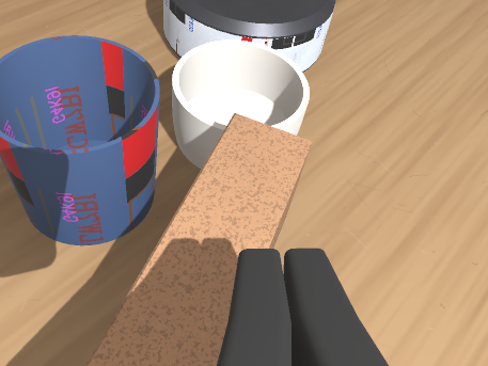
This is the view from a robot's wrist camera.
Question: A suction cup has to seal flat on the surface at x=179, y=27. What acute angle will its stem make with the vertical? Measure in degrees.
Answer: 90

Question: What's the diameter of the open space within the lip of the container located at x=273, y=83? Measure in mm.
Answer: 50

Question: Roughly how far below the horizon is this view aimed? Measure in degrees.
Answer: 52

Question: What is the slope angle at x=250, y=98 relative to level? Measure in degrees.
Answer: 0

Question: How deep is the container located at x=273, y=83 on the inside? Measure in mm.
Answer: 24

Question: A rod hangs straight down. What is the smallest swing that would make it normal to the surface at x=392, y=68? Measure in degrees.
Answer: 0

